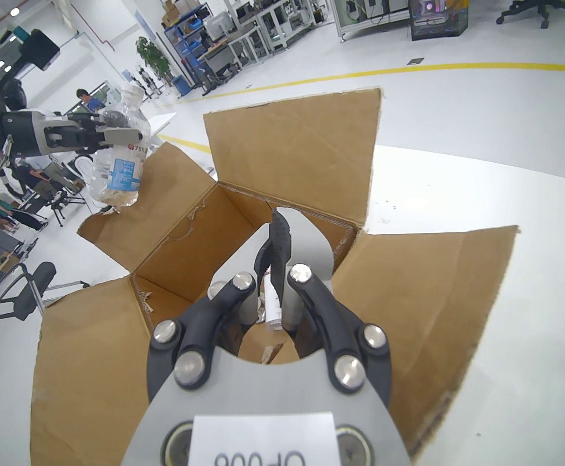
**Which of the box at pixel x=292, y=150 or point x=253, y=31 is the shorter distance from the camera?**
The box at pixel x=292, y=150

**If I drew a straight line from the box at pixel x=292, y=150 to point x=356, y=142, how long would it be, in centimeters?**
7.8cm

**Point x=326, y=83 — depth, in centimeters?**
233.8cm

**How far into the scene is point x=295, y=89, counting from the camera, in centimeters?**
263.7cm

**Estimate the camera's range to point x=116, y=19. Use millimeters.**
4763mm

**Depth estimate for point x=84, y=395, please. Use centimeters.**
19.1cm

